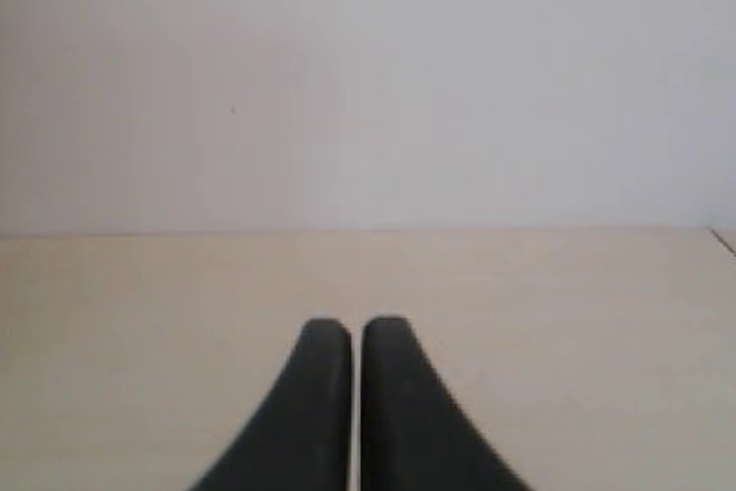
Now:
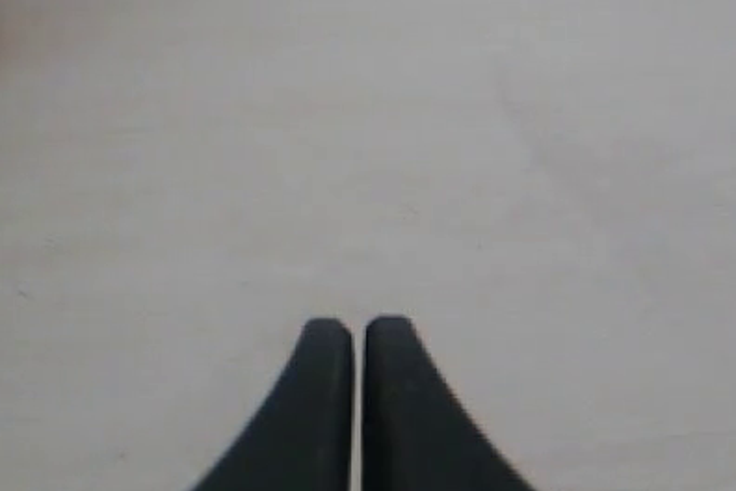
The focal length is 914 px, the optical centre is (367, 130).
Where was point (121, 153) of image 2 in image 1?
[83, 475]
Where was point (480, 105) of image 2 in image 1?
hidden
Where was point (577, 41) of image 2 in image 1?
[533, 372]
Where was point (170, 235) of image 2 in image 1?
out of view
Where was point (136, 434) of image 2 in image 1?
out of view
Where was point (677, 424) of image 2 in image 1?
out of view
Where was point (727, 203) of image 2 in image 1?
out of view
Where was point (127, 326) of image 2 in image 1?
out of view
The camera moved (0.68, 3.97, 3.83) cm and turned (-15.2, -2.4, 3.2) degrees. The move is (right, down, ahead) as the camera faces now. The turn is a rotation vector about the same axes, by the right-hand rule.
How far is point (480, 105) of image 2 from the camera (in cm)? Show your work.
Same point in image 1: hidden, so can't triangulate
Depth ~ 46.7 cm
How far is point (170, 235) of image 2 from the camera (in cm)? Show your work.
Same point in image 1: out of view, so can't triangulate
Depth ~ 39.6 cm
